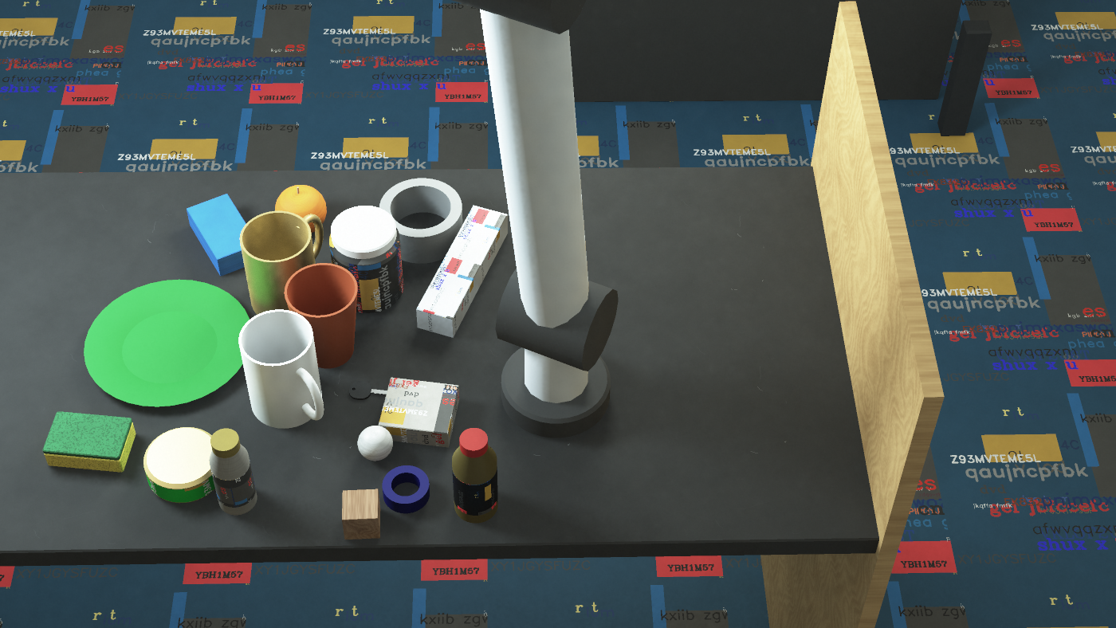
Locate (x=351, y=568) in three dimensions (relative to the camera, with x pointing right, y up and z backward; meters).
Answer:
(-0.332, -0.410, -2.731)

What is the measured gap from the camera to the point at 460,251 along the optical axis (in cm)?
209.1

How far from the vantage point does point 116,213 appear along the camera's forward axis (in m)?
2.174

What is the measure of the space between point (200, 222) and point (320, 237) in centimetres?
16.2

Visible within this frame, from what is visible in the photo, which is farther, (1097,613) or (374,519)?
(1097,613)

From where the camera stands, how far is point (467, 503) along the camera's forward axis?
6.049ft

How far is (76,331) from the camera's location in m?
2.044

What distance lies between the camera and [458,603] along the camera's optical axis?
269.2 cm

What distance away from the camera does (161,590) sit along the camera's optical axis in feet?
8.859

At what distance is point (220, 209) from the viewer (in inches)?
84.13

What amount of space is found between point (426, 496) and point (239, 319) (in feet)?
1.145

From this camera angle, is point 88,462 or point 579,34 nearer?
point 88,462

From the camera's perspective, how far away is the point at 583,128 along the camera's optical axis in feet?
11.216

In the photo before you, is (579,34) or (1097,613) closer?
(1097,613)

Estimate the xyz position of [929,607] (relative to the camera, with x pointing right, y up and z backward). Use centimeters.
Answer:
(59.1, -46.8, -269.9)

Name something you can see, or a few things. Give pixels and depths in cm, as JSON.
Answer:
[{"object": "ball", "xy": [375, 443], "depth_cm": 189.6}, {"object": "box", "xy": [420, 411], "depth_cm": 193.7}]

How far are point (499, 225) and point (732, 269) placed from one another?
0.298 m

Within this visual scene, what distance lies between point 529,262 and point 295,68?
6.300 feet
